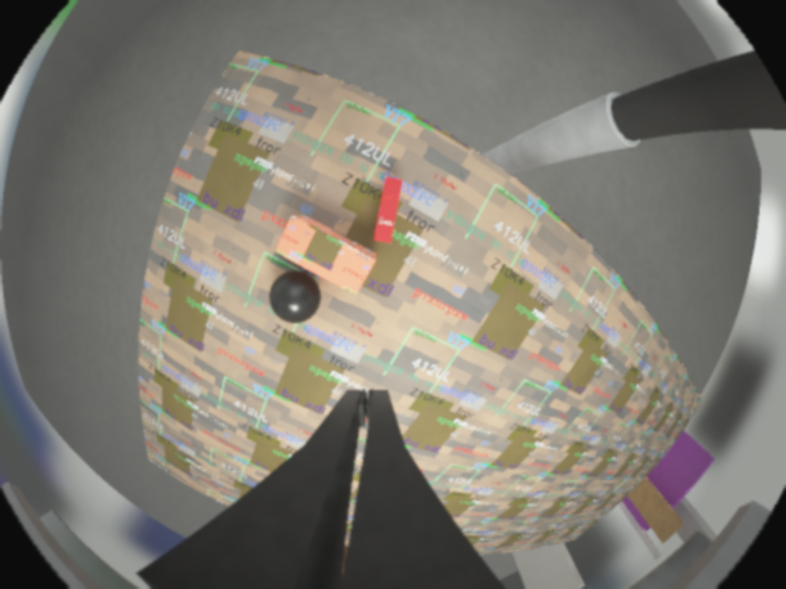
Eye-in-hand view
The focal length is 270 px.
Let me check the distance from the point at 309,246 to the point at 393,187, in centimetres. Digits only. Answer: 9.8
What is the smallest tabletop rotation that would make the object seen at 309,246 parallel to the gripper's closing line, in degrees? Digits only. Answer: 31
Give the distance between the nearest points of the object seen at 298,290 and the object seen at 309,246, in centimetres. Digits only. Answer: 1.1
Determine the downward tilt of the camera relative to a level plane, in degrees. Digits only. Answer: 74
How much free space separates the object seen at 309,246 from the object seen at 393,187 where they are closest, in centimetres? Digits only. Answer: 1.4
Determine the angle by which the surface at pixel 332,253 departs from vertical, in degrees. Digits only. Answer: 90
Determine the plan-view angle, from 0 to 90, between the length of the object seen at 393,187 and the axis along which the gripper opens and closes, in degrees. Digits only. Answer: 78
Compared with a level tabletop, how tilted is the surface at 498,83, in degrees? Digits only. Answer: 0
